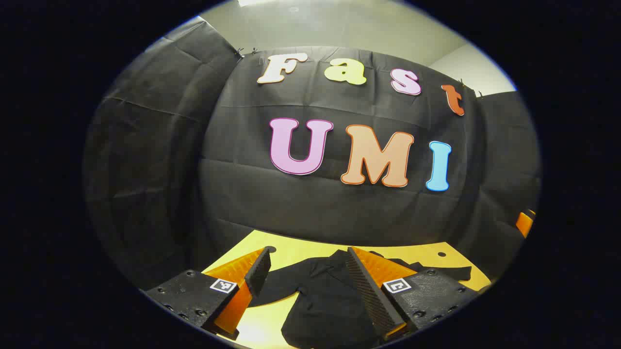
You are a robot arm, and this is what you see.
is the surface at (331,149) nearer to camera compared to the table at (301,252)
True or false?
False
what is distance of the surface at (388,196) to the camera
A rough figure will do.
0.65 m
How much distance separates the camera from the surface at (234,248)? A rough figure will do.
0.47 m
What's the depth of the surface at (263,175) in this frame? A rough figure will do.
0.70 m
distance camera the surface at (320,152)
A rough figure will do.
0.67 m
Let me know the depth of the surface at (393,73). A rough figure will do.
0.63 m
Tell me the distance between the surface at (234,248) and the table at (301,252). A rough figure will do.
0.26 m
